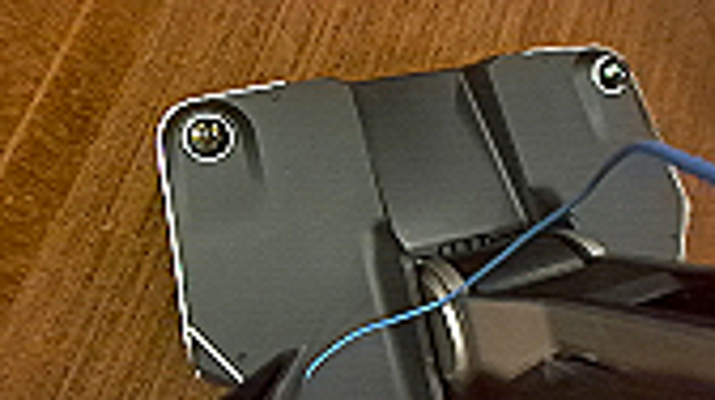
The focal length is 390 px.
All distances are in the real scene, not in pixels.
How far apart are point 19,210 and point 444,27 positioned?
0.85m

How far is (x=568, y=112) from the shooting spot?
514 millimetres

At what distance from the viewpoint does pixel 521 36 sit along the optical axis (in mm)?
857

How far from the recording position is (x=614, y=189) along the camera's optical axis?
507mm

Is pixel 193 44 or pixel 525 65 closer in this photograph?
pixel 525 65

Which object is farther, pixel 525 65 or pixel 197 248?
pixel 525 65

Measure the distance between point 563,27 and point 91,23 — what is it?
967 mm

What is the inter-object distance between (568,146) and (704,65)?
0.78m

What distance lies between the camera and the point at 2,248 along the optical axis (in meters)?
0.60

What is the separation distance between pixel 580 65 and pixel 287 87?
15.75 inches

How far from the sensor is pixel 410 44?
799mm

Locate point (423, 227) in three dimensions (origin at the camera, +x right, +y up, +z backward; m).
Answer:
(0.083, -0.034, -0.482)

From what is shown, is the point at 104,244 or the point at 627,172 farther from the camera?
the point at 104,244

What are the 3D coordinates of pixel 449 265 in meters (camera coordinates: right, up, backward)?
(0.088, -0.063, -0.370)

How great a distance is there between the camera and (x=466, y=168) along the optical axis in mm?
501

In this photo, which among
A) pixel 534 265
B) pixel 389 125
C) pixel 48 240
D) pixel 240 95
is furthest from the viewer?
pixel 48 240

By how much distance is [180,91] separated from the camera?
0.69m

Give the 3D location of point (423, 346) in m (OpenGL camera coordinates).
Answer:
(0.066, -0.146, -0.384)

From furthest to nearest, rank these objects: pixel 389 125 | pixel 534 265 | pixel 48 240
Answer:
pixel 48 240 > pixel 389 125 > pixel 534 265

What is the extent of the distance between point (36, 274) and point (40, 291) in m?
0.03

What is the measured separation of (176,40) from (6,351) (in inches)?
22.38

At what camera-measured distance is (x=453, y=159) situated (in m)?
0.50

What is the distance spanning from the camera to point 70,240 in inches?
24.73
